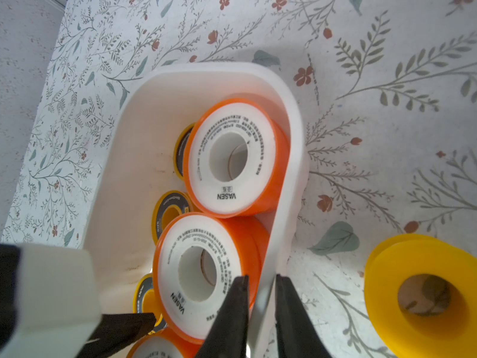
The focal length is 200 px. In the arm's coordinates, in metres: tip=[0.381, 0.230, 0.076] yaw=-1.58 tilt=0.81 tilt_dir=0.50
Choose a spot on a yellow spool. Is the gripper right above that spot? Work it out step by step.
Yellow spool: at (441, 297)
Where the gripper would land: (261, 289)
Error right in the image ≈ 0.081 m
Error up in the image ≈ -0.009 m
Image right, in the arm's axes = (cos(yaw), sin(yaw)) = (cos(-1.58), sin(-1.58)) = (-0.009, -1.000)
Image up, in the arm's axes = (-sin(yaw), cos(yaw)) = (1.000, -0.009)
Move = error right × image right + error up × image up = 0.081 × (-0.009, -1.000) + (-0.009) × (1.000, -0.009) = (-0.010, -0.081) m
Goal = tip + move = (0.381, 0.230) + (-0.010, -0.081) = (0.371, 0.149) m
Length of the move = √((-0.010)² + (-0.081)²) = 0.082 m
Lined up (within 0.02 m)? 0.082 ≥ 0.02, so no
